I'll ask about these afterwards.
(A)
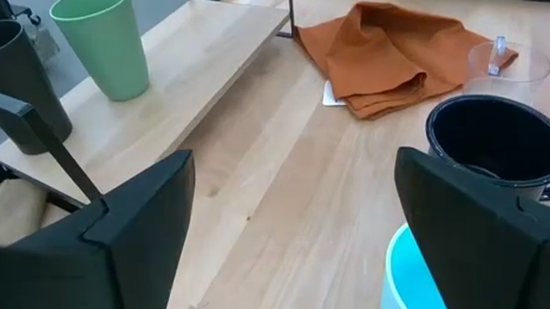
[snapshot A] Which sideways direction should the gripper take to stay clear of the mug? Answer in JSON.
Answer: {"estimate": "left"}
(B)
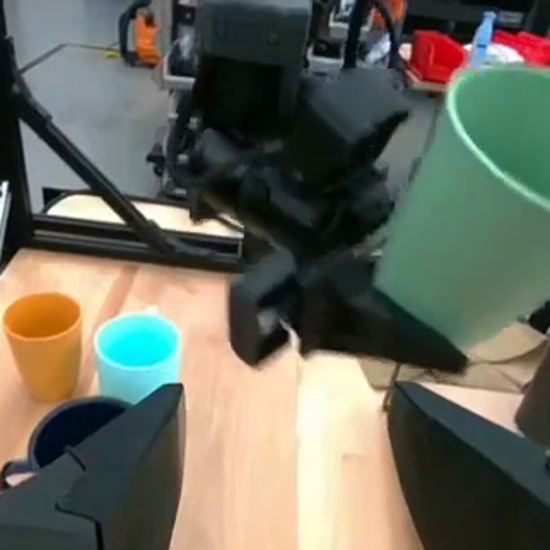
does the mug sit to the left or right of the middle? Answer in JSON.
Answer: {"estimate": "left"}
